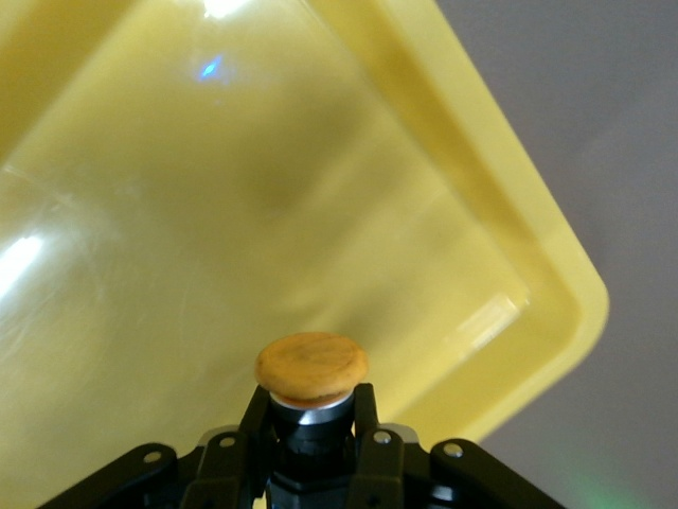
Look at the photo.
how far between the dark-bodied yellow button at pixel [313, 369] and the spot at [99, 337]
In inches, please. Roughly 3.9 inches
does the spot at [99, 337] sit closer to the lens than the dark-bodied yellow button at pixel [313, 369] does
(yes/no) No
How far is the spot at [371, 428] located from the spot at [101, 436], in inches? Roughly 5.9 inches
